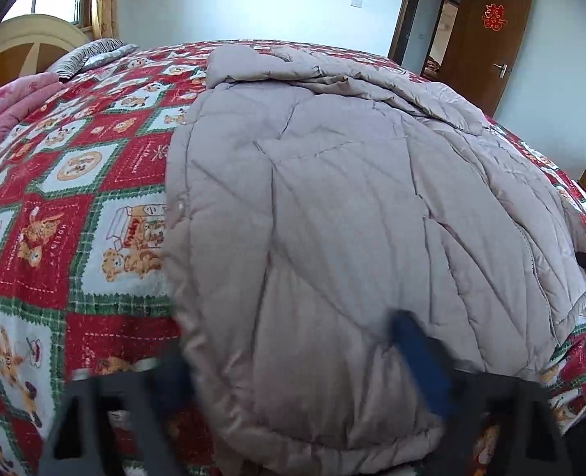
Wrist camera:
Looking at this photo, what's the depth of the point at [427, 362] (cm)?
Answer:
6.9
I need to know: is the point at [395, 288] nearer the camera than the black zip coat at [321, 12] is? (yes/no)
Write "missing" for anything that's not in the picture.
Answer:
missing
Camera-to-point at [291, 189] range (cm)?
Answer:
13.4
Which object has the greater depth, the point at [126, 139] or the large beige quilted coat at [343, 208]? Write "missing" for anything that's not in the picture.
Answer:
point at [126, 139]
